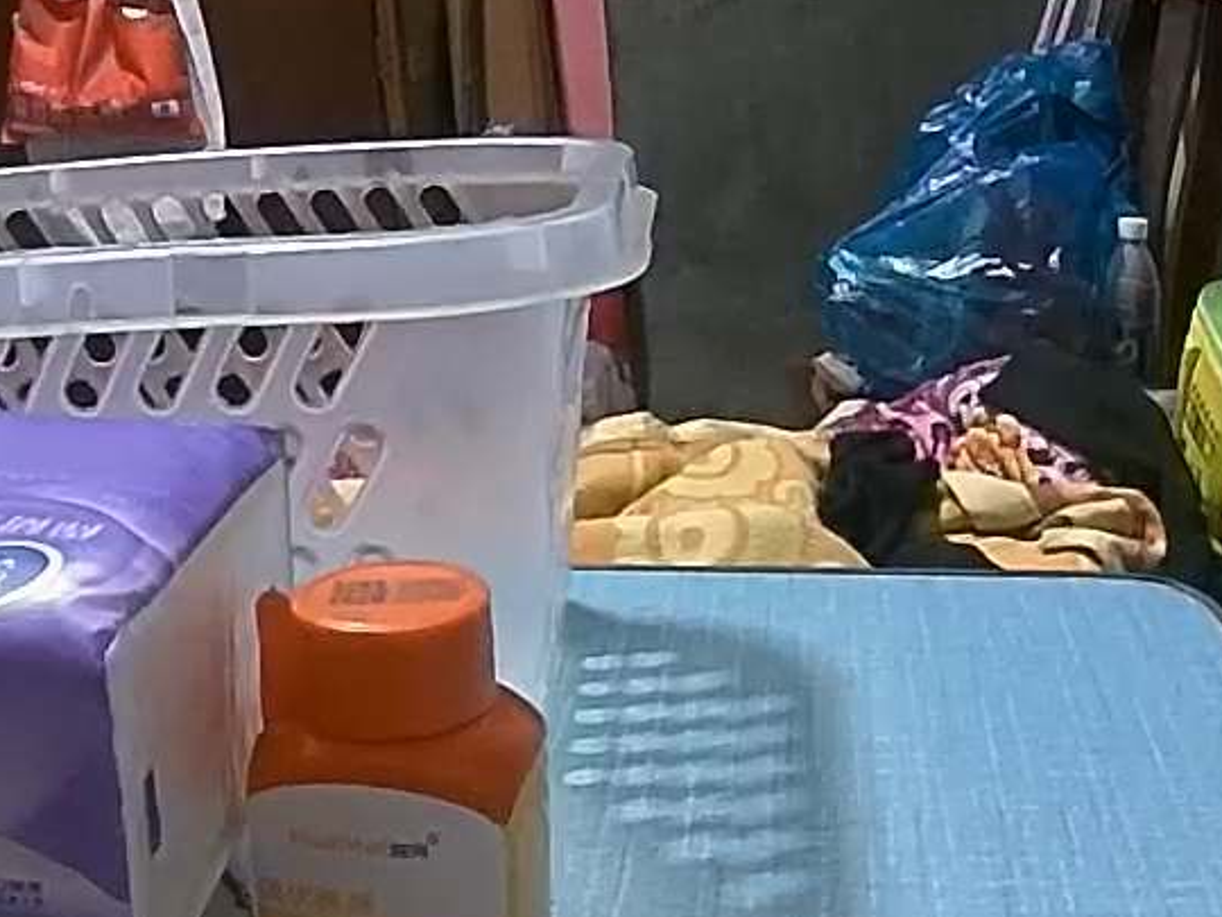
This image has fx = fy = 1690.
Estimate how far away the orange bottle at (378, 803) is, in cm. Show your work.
Actual size ~ 4.7 cm
Edge pixels: (252, 803), (544, 803)
Size in pixels = 544 - 252 = 292 px
Depth = focal length * actual size / size in pixels = 1690 * 4.7 / 292 = 27.2 cm
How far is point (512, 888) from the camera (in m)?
0.271
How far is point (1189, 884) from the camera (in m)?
0.313
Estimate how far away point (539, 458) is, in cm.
34.8
